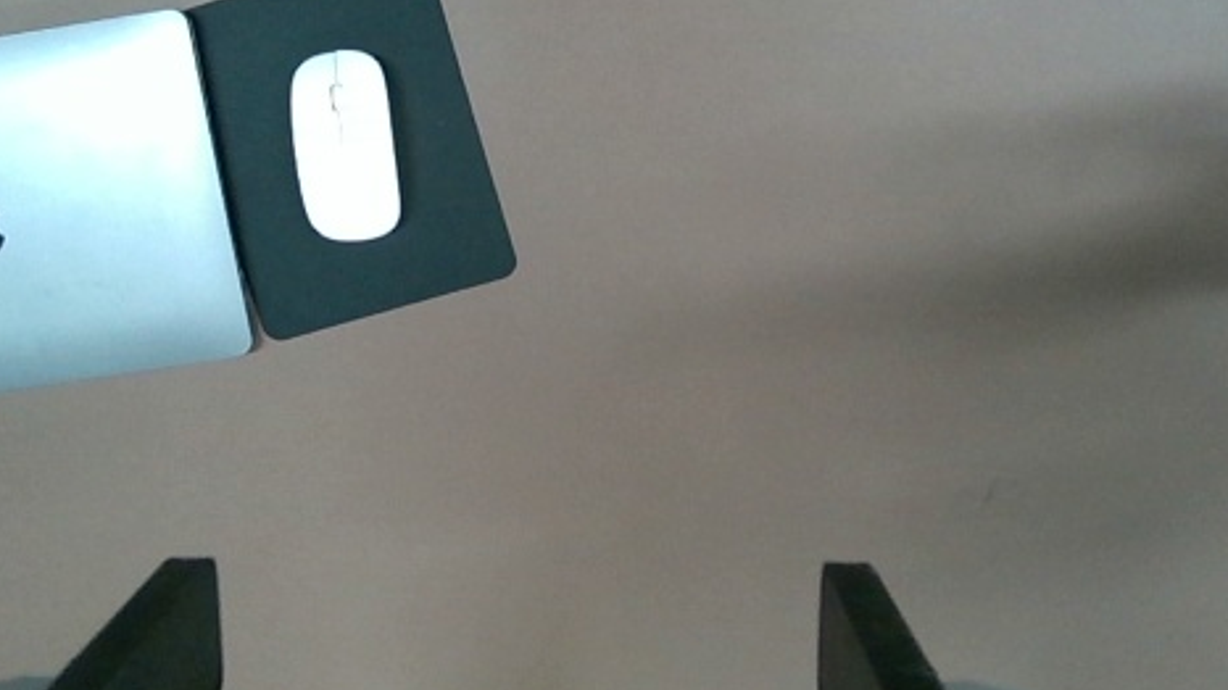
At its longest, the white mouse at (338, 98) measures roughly 110 millimetres.
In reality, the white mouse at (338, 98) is 59 millimetres wide.
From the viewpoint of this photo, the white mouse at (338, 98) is 597 millimetres away.
